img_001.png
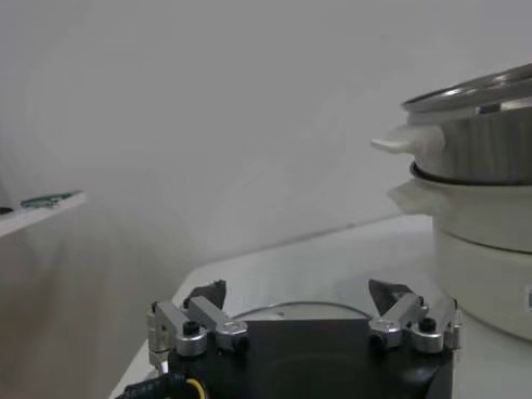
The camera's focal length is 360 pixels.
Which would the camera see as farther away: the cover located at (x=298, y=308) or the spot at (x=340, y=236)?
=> spot at (x=340, y=236)
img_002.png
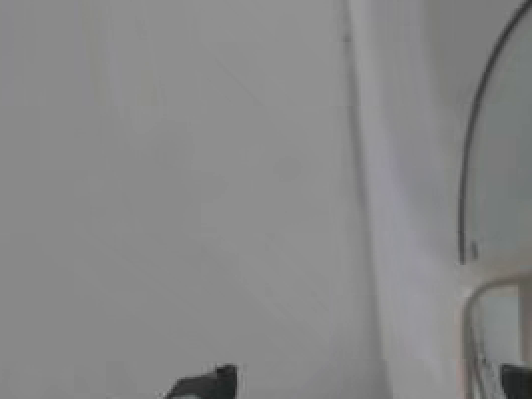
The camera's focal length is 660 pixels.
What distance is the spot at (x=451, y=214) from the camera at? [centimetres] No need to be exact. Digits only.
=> 40
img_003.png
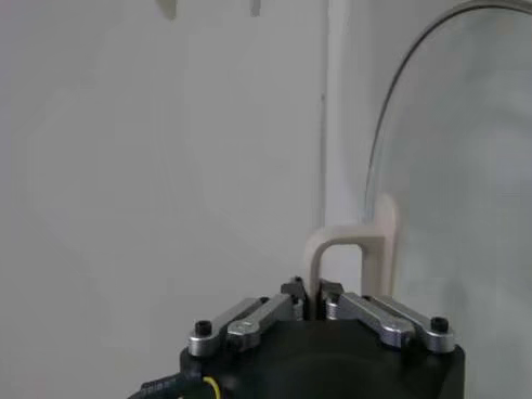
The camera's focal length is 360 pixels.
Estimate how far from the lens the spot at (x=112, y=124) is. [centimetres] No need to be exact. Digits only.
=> 53
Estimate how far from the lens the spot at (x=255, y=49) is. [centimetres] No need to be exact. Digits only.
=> 53
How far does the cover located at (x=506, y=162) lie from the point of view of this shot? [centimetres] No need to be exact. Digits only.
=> 19
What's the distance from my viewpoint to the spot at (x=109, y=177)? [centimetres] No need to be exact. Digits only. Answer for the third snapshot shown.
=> 55
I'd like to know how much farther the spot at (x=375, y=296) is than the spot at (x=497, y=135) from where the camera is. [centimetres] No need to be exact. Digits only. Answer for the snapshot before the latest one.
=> 30
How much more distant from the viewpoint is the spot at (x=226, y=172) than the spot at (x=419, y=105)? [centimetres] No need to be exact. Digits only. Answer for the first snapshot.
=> 37
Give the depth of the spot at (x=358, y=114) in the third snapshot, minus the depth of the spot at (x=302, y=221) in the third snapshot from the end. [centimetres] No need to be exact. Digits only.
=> -30
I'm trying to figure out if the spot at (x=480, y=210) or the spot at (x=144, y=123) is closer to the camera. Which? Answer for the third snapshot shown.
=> spot at (x=480, y=210)
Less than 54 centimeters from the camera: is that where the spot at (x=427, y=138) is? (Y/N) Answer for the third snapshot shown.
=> Y
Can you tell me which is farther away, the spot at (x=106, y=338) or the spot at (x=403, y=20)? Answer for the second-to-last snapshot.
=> spot at (x=106, y=338)
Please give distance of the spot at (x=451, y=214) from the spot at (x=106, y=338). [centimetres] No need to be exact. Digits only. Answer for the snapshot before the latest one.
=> 35
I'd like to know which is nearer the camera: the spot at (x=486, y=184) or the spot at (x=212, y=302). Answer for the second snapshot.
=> spot at (x=486, y=184)
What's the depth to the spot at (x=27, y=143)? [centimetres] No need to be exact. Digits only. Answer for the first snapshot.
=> 71
